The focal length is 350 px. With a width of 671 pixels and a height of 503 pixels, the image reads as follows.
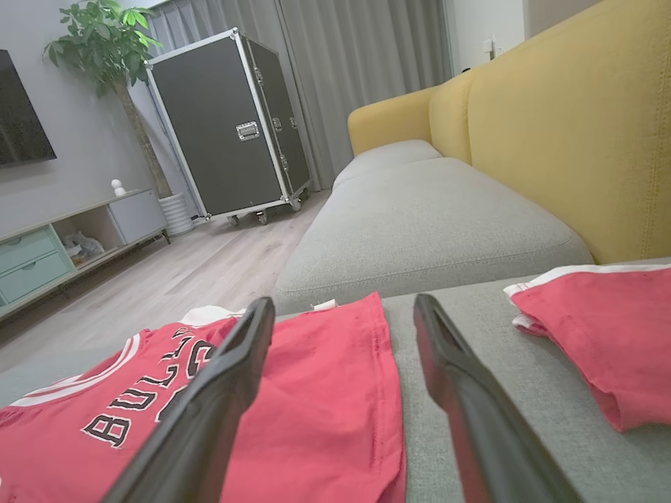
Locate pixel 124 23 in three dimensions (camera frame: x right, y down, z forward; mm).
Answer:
(-1726, -1869, 2910)

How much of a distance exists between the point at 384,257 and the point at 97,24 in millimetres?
3363

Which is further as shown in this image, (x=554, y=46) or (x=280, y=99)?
(x=280, y=99)

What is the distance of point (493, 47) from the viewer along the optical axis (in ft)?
6.396

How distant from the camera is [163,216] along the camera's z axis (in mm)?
2995

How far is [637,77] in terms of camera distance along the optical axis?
43.9 centimetres

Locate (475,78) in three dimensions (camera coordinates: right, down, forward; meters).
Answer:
(0.528, -0.650, 1.335)

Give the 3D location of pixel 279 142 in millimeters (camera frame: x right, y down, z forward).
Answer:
(-434, -837, 2730)

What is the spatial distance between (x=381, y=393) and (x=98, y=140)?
3.456 metres

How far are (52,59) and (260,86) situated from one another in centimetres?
156.6

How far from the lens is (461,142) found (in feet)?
5.111

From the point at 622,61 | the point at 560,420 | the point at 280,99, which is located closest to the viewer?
the point at 560,420

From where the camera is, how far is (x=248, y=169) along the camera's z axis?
2.649 metres

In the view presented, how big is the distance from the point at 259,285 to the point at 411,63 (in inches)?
107.39

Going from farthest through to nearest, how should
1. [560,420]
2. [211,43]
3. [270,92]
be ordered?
[270,92]
[211,43]
[560,420]

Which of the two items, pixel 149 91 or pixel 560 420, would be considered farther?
pixel 149 91

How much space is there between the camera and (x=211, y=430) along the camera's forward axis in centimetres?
6.6

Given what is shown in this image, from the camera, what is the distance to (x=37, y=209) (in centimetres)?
227.5

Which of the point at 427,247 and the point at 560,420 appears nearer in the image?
the point at 560,420

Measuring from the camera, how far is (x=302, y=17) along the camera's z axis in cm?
325.9

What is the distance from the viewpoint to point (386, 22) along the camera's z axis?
3.188 meters

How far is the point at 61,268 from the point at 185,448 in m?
2.555

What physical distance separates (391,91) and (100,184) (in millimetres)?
2668
